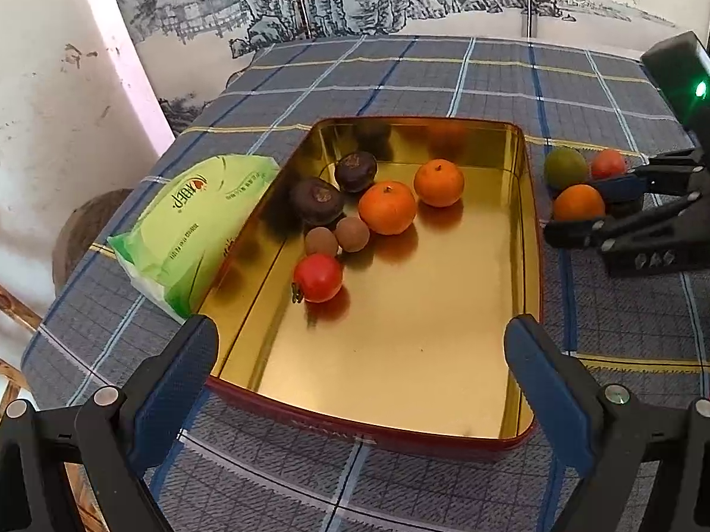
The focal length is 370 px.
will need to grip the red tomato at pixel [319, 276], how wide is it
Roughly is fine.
Maybe 3 cm.
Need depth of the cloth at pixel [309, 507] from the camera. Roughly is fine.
Its depth is about 14 cm.
